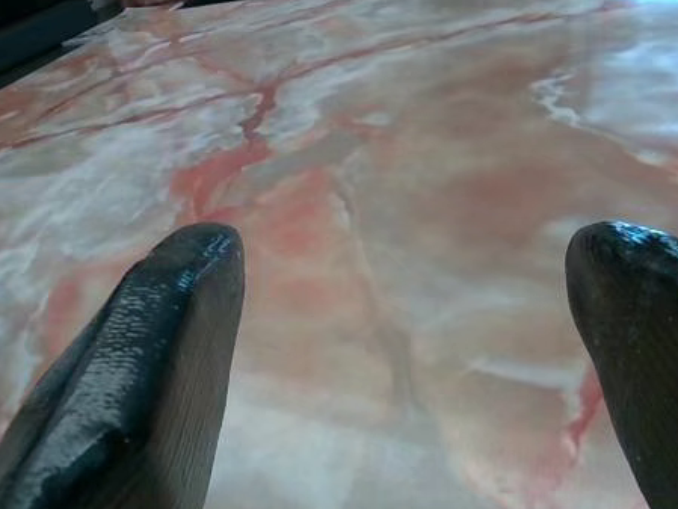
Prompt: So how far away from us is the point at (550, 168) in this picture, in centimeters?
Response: It's roughly 27.5 centimeters from the lens.

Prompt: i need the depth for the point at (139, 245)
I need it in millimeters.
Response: Close to 286 millimeters.

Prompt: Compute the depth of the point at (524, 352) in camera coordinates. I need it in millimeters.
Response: 188 millimeters, roughly.

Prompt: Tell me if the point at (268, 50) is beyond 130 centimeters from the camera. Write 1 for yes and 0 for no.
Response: 0

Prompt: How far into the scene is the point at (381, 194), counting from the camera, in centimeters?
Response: Depth: 28.3 centimeters.

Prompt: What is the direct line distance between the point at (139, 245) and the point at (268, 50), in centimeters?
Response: My estimate is 29.1 centimeters.

